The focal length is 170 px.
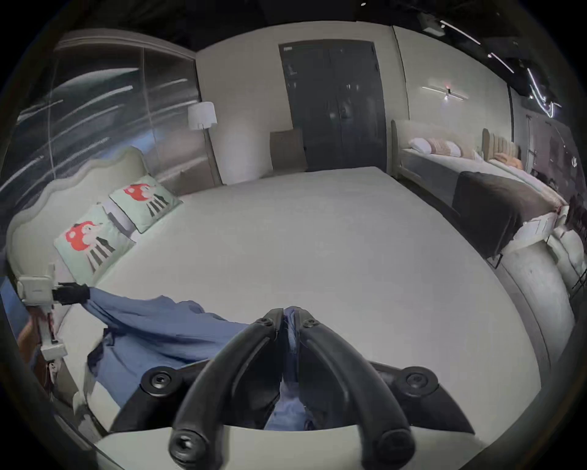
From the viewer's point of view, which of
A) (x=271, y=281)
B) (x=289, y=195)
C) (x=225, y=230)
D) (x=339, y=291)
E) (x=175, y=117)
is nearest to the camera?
(x=339, y=291)

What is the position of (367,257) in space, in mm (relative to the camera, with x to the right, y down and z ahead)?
(176, 51, 386)

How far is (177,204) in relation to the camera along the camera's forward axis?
1.080 metres

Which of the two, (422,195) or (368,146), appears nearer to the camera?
(422,195)

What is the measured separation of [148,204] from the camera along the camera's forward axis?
869 mm

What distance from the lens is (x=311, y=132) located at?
7.546 ft

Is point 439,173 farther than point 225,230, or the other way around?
point 439,173

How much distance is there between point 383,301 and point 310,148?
2600 millimetres

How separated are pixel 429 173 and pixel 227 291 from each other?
2.195 metres

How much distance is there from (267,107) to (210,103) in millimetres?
886

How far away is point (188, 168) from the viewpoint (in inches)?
76.48

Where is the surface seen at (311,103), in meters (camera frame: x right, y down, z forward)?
(0.268, -1.928, 2.051)

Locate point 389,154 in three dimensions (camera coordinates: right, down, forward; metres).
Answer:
(1.555, -1.330, 2.348)

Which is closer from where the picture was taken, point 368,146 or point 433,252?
point 433,252

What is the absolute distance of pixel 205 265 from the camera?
45.5cm

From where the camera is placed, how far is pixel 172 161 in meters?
1.639

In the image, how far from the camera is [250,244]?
20.09 inches

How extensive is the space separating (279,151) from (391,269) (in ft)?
5.693

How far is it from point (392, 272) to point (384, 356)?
187mm

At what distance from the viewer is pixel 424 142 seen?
5.612ft

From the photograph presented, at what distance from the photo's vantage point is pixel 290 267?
401mm

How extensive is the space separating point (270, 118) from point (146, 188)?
2037 millimetres

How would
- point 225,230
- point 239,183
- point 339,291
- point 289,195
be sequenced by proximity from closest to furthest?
point 339,291 → point 225,230 → point 289,195 → point 239,183
